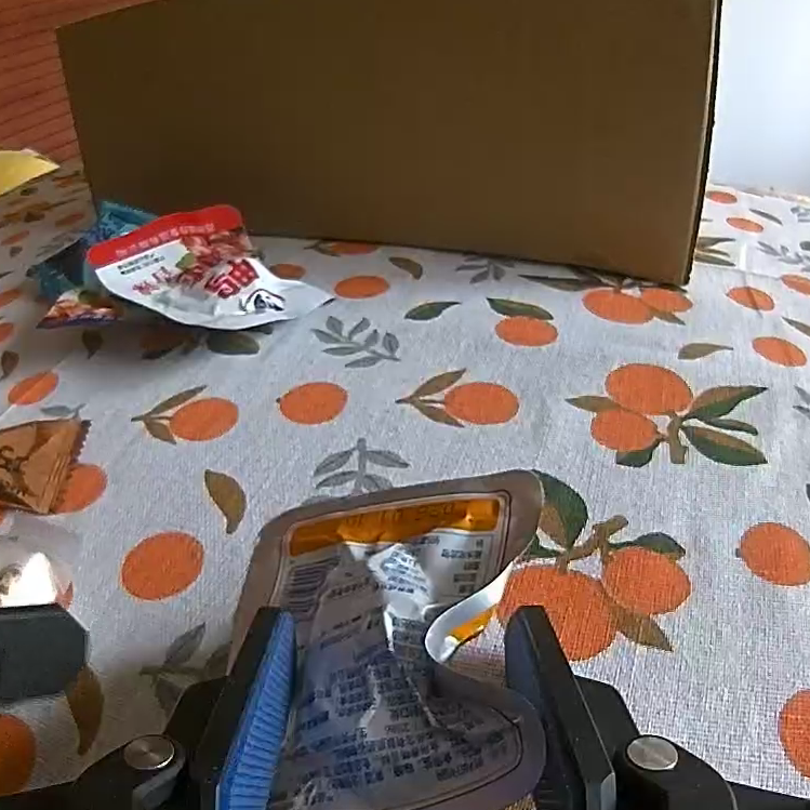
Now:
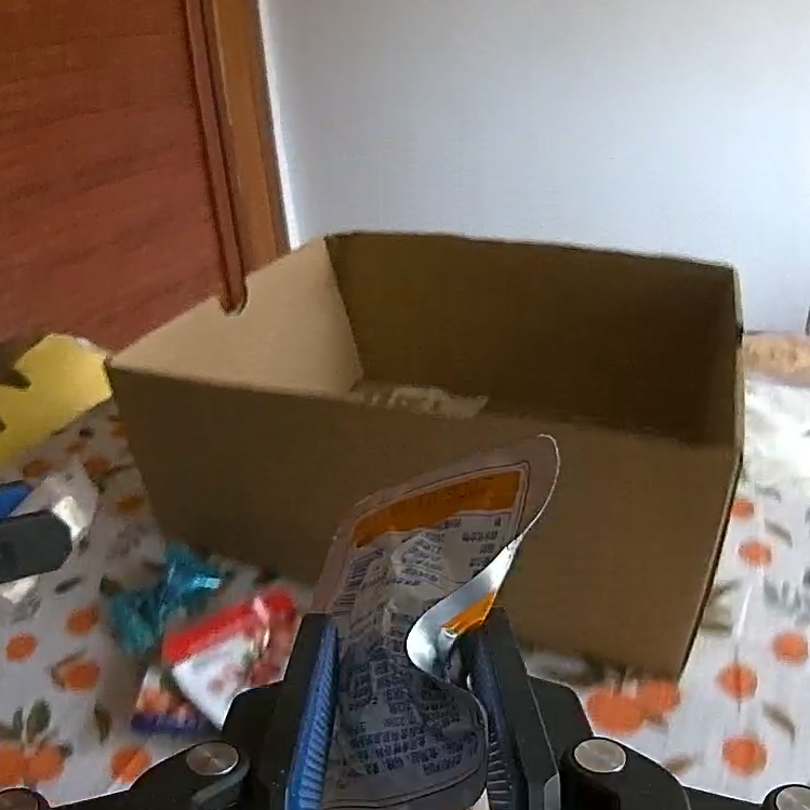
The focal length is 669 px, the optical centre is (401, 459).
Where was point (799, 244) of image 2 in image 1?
[759, 125]
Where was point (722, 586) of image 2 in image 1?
[713, 240]
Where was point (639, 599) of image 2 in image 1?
[629, 169]
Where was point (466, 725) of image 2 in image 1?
on the gripper
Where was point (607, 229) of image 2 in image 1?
hidden
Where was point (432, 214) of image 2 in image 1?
hidden
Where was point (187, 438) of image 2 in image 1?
[136, 78]
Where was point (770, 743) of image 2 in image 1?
[801, 348]
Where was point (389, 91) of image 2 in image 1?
out of view
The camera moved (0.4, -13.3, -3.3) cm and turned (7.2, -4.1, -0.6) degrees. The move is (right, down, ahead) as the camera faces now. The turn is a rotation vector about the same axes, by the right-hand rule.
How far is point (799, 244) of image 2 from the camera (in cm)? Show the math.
Same point in image 1: (759, 125)
Lens distortion: too large to triangulate
Depth ~ 160.4 cm
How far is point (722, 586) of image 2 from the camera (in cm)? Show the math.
Same point in image 1: (713, 240)
Lens distortion: too large to triangulate
Depth ~ 31.4 cm
